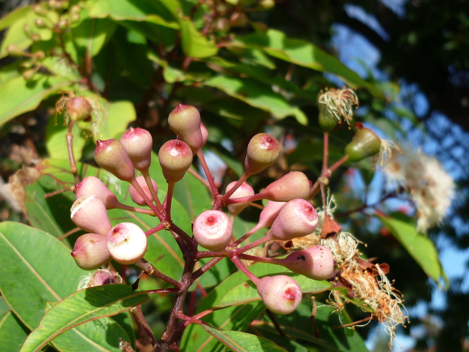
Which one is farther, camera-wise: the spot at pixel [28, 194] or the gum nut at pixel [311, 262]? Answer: The spot at pixel [28, 194] lies farther out.
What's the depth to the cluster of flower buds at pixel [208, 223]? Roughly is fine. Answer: 220 mm, roughly.
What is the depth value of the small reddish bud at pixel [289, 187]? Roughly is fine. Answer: Estimated at 234 mm.
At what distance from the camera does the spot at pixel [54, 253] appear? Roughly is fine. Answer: The spot at pixel [54, 253] sits about 311 mm away.
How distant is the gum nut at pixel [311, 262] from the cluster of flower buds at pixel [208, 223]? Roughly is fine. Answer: That's roughly 45 mm.
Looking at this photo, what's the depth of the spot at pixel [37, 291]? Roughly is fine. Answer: Its depth is about 302 mm.
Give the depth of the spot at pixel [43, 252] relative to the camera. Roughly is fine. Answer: It's roughly 310 mm from the lens.
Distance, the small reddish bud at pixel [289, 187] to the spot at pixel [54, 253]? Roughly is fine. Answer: That's roughly 135 mm.
